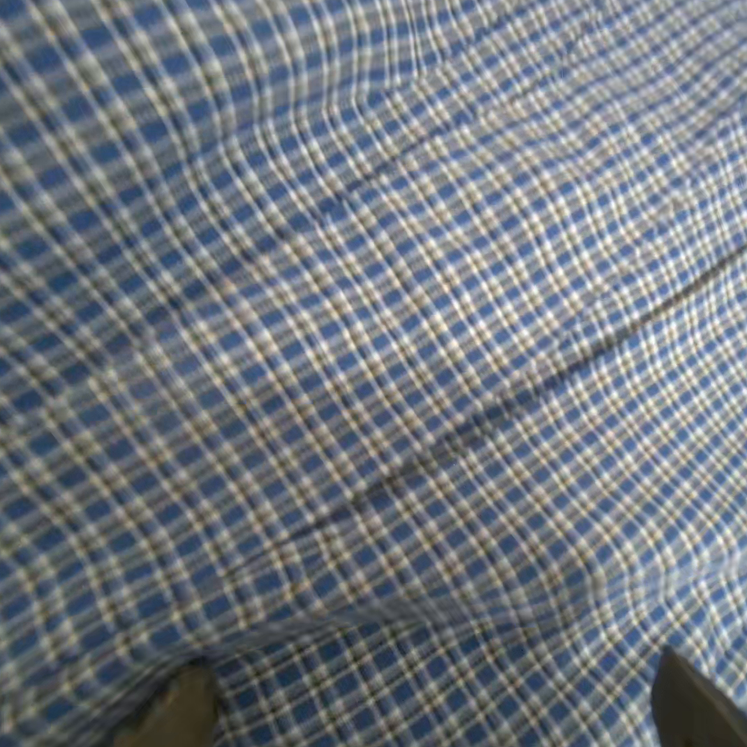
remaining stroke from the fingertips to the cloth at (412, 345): 42 mm
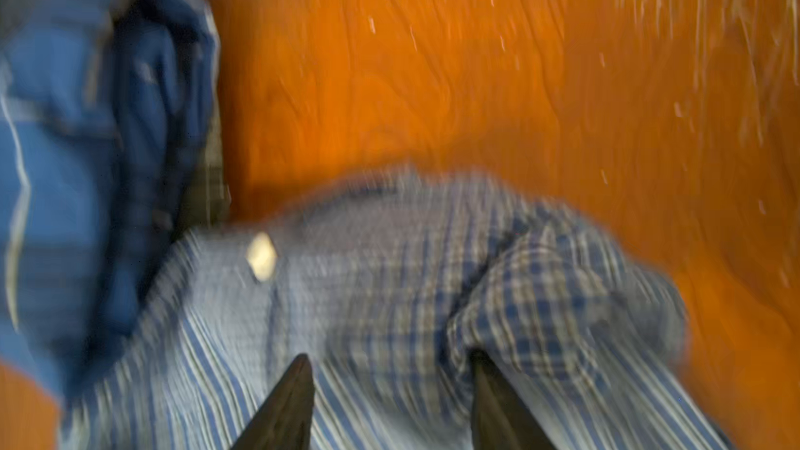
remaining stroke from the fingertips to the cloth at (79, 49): 75 mm
